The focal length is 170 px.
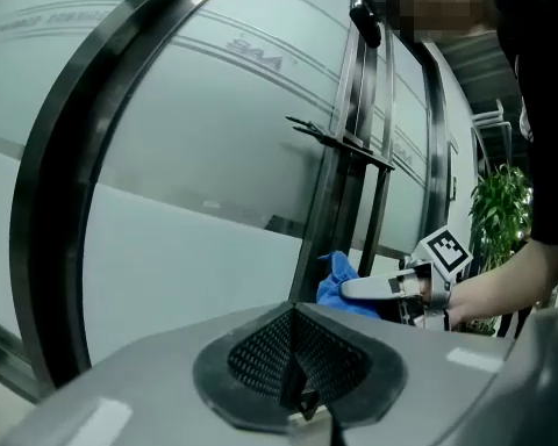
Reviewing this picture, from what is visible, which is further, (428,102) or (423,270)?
(428,102)

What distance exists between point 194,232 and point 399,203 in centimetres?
88.7

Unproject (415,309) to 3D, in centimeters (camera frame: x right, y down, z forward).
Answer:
(18.8, 12.2, 19.0)

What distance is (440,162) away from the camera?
34.89 inches

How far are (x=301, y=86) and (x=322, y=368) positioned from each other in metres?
0.713

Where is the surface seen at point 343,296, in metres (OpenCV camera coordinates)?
(0.084, 0.098, 0.212)

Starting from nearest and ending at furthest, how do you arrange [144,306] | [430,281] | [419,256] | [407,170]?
[430,281]
[419,256]
[144,306]
[407,170]

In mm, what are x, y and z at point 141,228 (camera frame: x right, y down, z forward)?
(-340, 13, 376)

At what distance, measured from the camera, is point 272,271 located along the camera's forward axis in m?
0.516

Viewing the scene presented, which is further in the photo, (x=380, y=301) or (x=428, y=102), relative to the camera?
(x=428, y=102)

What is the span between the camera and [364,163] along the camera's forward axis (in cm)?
59.7

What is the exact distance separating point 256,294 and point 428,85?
75.74 inches

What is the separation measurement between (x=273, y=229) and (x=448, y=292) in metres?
0.427

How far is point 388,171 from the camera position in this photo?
56.0 centimetres

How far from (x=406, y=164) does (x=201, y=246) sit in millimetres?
1017

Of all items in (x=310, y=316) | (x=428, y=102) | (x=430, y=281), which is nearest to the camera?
(x=310, y=316)

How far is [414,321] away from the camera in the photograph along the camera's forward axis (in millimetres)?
170

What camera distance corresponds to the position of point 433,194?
2.960ft

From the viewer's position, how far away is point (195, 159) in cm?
41.9

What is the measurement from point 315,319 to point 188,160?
46.3 centimetres

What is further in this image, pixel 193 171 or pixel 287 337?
pixel 193 171

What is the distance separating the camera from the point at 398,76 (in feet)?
2.494

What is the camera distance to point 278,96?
490mm
